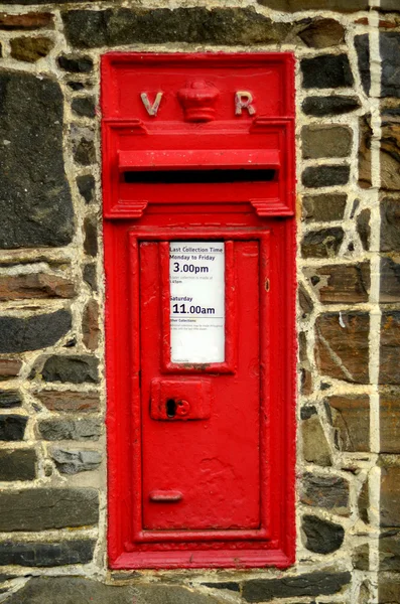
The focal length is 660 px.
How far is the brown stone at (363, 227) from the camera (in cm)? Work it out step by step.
Opposite edges: (366, 209), (365, 250)
Physical span ≈ 16.8 cm
Span in the image = √((366 - 365)² + (250 - 209)²) = 41 px
Distance from the camera = focal length · physical span / span in the image = 660 · 16.8 / 41 = 270.4 cm
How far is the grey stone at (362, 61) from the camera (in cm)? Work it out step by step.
Opposite edges: (362, 34), (366, 94)
Physical span ≈ 24.1 cm
Span in the image = √((366 - 362)² + (94 - 34)²) = 60 px
Distance from the camera = focal length · physical span / span in the image = 660 · 24.1 / 60 = 265.1 cm
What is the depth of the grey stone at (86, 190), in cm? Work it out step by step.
Opposite edges: (83, 175), (88, 203)
Physical span ≈ 11.5 cm
Span in the image = √((88 - 83)² + (203 - 175)²) = 28 px
Distance from the camera = focal length · physical span / span in the image = 660 · 11.5 / 28 = 271.1 cm
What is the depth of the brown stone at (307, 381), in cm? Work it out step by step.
Opposite edges: (305, 368), (305, 394)
Physical span ≈ 10.9 cm
Span in the image = 394 - 368 = 26 px
Distance from the camera = focal length · physical span / span in the image = 660 · 10.9 / 26 = 276.7 cm
